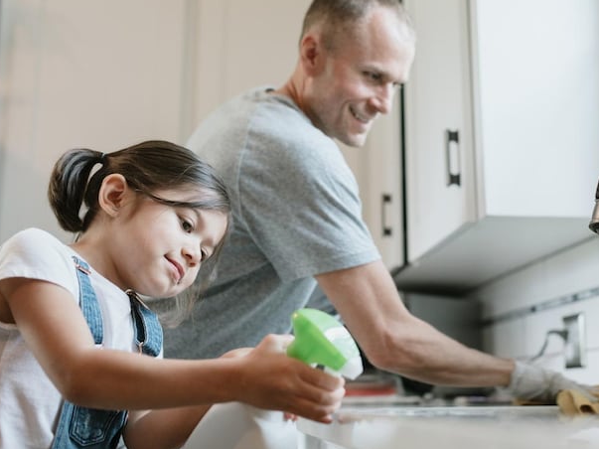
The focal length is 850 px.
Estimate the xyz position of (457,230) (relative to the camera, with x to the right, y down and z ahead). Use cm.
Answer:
(31, 1, 163)

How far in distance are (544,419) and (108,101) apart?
2.08 metres

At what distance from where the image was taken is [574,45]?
1549mm

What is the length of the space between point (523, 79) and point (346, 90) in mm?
356

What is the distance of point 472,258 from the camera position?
1950mm

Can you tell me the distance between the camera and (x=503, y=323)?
2.19 metres

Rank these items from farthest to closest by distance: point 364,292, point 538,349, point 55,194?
point 538,349 > point 364,292 > point 55,194

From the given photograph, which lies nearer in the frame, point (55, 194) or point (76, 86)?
point (55, 194)

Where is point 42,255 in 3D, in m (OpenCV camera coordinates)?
(-0.19, 0.02, 0.63)

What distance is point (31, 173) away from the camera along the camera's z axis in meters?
2.65

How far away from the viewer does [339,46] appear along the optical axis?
4.66 ft

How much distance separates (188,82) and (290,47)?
1.16 ft

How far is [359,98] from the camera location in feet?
4.63

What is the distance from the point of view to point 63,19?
276cm

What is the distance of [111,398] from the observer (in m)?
0.53

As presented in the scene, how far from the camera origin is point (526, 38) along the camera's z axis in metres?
1.55

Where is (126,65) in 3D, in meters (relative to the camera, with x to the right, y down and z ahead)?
(-0.55, -0.51, 2.75)

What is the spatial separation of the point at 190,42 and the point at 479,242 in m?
1.43

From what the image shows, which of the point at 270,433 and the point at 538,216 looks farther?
the point at 538,216

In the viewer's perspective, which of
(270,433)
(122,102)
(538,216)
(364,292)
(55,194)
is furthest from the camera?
(122,102)

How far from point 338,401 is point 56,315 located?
0.68 ft

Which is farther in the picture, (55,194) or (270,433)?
(55,194)

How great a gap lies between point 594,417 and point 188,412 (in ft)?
1.64
